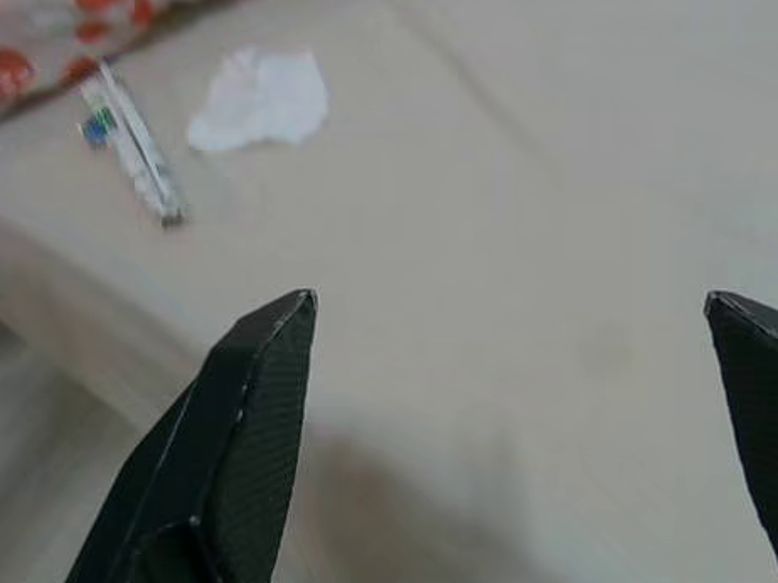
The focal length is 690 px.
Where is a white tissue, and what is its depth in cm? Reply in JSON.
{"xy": [265, 96], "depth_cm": 49.9}
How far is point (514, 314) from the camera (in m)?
0.41
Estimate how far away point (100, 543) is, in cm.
6.5
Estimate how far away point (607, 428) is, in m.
0.37
